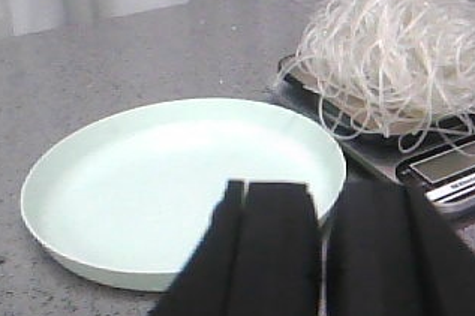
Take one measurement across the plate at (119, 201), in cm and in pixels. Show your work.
Real size ≈ 17.9 cm
Edge pixels: (42, 244), (314, 121)
Size in pixels = sqrt((314 - 42)^2 + (244 - 121)^2) = 299 px
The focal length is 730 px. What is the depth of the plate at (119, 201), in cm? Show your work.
Depth = focal length * real size / size in pixels = 730 * 17.9 / 299 = 43.7 cm
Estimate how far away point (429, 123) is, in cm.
44.0
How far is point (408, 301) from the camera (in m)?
0.088
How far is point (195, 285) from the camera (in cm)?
8.5
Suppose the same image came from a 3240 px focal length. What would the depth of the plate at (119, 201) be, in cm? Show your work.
Depth = focal length * real size / size in pixels = 3240 * 17.9 / 299 = 194.0 cm
